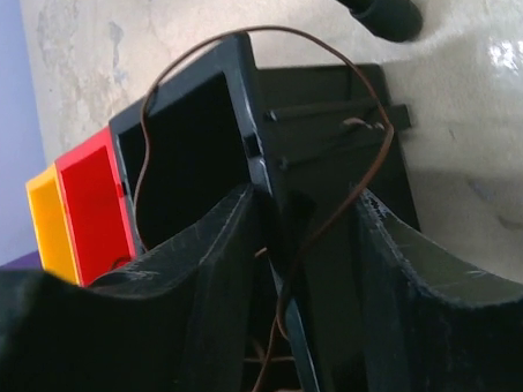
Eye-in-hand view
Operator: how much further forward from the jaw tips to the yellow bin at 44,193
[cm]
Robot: 14.3 cm more.
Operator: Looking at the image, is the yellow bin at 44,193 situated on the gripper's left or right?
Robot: Looks like left.
